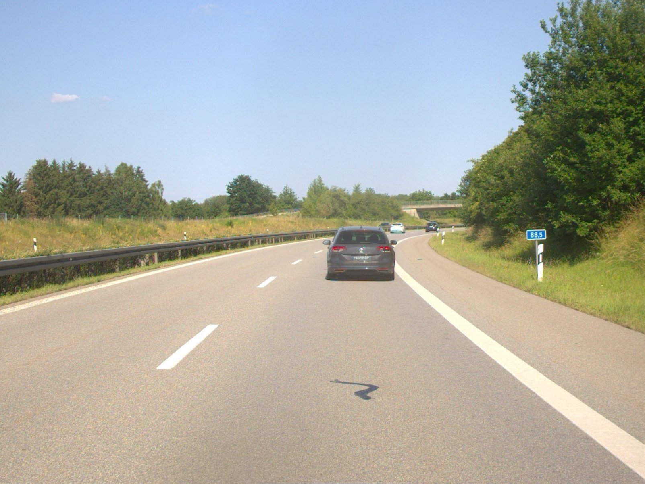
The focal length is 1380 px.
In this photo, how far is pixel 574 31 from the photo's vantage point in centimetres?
4769

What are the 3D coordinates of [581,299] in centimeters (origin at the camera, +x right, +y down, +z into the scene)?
(479, 106, 2554)

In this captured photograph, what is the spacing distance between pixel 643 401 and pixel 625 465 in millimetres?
3108

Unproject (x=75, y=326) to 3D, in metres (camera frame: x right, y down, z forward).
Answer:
(-3.40, 1.15, 19.04)

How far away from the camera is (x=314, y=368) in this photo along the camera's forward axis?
14.1m

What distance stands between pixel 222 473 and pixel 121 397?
347 cm

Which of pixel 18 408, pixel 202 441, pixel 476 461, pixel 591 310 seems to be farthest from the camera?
pixel 591 310

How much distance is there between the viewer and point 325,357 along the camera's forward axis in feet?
49.7

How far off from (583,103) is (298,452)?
3870cm

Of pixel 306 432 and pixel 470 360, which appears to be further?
pixel 470 360

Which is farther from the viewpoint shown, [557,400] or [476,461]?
[557,400]

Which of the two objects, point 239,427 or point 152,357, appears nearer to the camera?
point 239,427

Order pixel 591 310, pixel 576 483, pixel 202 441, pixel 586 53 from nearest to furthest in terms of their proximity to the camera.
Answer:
pixel 576 483
pixel 202 441
pixel 591 310
pixel 586 53

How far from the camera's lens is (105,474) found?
8.22 m

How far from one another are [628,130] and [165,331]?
93.5 feet

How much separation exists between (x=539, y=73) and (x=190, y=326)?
1235 inches

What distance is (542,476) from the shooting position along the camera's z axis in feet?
27.2

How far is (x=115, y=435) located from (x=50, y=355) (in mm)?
5804

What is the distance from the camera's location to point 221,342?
1703cm

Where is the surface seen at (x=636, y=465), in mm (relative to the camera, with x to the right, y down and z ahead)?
(1960, 1387, 8615)

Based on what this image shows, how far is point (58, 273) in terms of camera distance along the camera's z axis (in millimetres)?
32359

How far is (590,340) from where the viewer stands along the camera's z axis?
1764 cm

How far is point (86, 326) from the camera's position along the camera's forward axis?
19031 millimetres
